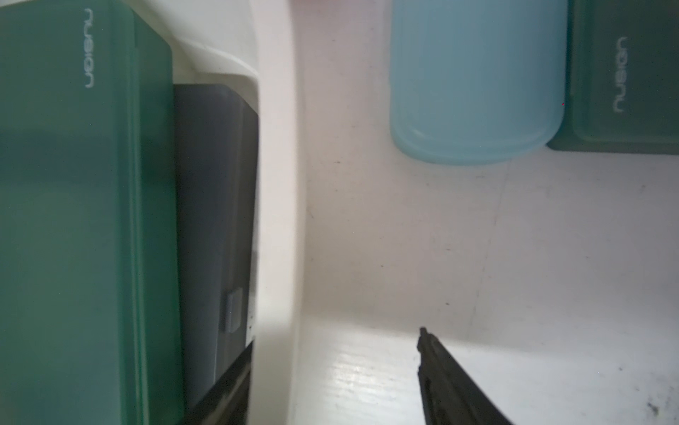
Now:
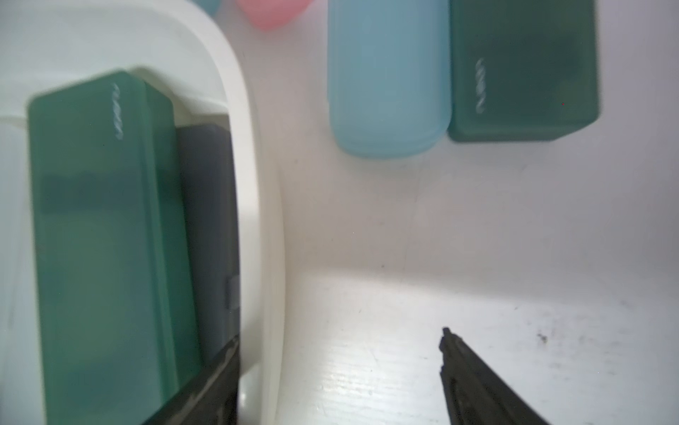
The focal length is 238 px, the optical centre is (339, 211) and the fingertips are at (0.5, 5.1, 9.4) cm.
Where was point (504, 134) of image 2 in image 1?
[645, 145]
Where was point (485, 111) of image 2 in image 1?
[624, 112]
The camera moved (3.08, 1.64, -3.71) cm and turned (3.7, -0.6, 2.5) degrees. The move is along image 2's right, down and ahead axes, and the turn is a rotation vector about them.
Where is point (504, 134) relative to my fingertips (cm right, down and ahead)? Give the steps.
Match in image 1: (645, 145)
Lens distortion: small
With the camera's turn undone = (645, 145) rotated by (-3.7, 0.6, -2.5) degrees = (643, 147)
Shift in x = 643 - 504 = 139 px
Pixels from centre = 643 - 339 = 304 px
Depth = (focal length * move right - pixels from centre * move ahead) / shift = (238 * 3.08 - 304 * (-3.71)) / 139 = (733.04 - (-1127.84)) / 139 = 1860.88 / 139 = 13.4 cm
Right of the camera ≈ 9.3 cm
Down from the camera ≈ -4.0 cm
From the fingertips = (right, down, depth) - fingertips = (9.3, -4.0, 13.4) - (0.5, 5.1, 9.4) = (8.8, -9.1, 4.0) cm
Between the fingers? no
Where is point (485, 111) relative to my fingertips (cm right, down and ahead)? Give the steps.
Match in image 1: (624, 112)
Lens distortion: small
With the camera's turn undone = (624, 112) rotated by (-3.7, 0.6, -2.5) degrees = (618, 116)
Shift in x = 618 - 485 = 133 px
Pixels from centre = 618 - 339 = 279 px
Depth = (focal length * move right - pixels from centre * move ahead) / shift = (238 * 3.08 - 279 * (-3.71)) / 133 = (733.04 - (-1035.09)) / 133 = 1768.13 / 133 = 13.3 cm
Right of the camera ≈ 8.1 cm
Down from the camera ≈ -5.2 cm
From the fingertips = (right, down, depth) - fingertips = (8.1, -5.2, 13.3) - (0.5, 5.1, 9.4) = (7.6, -10.3, 3.9) cm
Between the fingers? no
